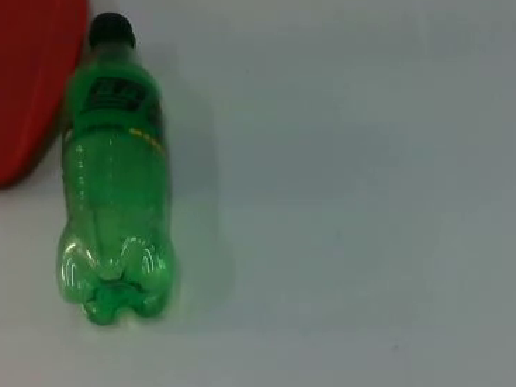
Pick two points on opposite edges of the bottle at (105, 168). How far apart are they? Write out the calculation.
Actual size ~ 5.7 cm
Opposite edges: (63, 168), (166, 168)
Size in pixels = 166 - 63 = 103 px
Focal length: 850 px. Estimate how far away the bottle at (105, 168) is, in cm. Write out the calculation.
Depth = focal length * actual size / size in pixels = 850 * 5.7 / 103 = 47.0 cm
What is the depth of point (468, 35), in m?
0.64
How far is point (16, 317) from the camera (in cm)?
48.0
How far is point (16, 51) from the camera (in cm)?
62.6
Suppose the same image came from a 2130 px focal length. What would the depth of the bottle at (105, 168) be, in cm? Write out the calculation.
Depth = focal length * actual size / size in pixels = 2130 * 5.7 / 103 = 117.9 cm
